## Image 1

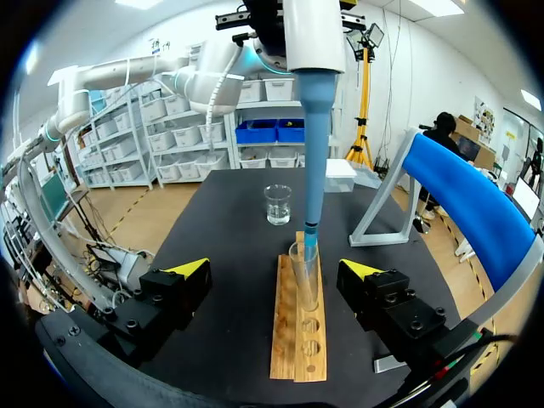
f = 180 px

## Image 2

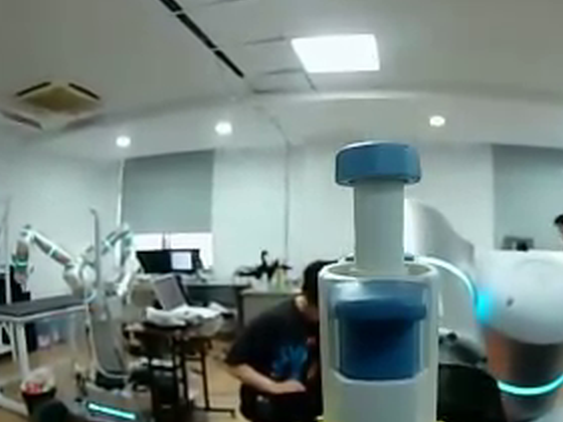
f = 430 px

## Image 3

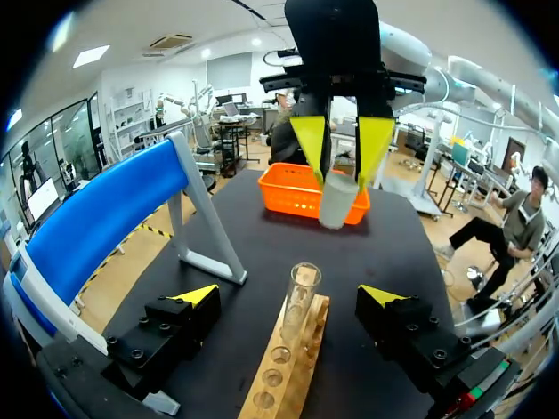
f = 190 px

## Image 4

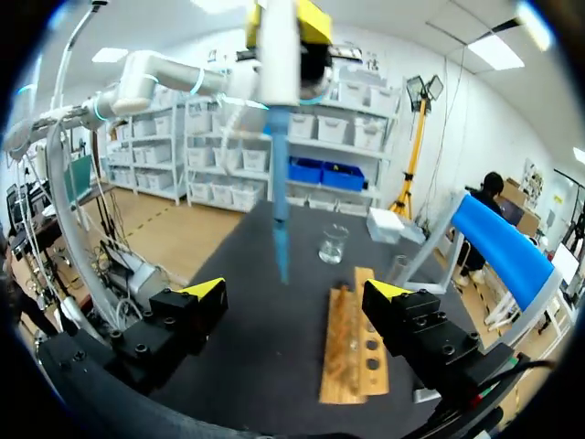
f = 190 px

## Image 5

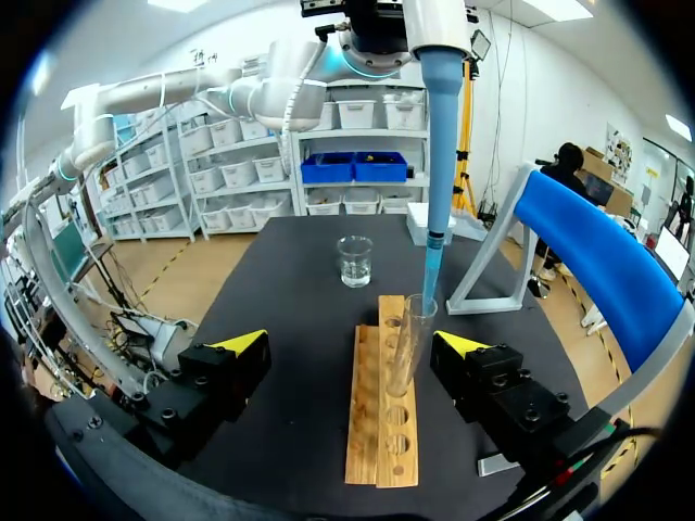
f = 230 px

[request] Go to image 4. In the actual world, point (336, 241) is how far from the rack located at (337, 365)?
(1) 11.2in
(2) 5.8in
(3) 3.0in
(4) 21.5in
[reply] 1
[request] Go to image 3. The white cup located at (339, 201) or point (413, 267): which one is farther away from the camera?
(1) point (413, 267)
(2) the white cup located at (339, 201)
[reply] 1
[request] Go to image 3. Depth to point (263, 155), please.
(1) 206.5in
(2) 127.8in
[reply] 2
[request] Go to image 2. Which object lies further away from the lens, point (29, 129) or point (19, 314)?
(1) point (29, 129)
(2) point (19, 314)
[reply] 1
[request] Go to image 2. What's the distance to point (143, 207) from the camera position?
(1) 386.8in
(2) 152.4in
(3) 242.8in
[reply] 3
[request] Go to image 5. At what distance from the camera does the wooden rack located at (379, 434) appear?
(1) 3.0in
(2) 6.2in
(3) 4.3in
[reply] 2
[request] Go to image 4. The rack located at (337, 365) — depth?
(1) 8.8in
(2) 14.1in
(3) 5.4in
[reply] 1
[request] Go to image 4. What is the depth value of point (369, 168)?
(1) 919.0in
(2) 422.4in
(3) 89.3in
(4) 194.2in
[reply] 3
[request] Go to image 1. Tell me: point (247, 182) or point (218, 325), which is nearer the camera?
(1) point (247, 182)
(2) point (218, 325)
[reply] 2
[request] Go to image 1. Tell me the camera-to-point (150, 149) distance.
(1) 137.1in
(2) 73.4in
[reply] 2
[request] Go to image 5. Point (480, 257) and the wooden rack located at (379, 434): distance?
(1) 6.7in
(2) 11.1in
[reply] 2
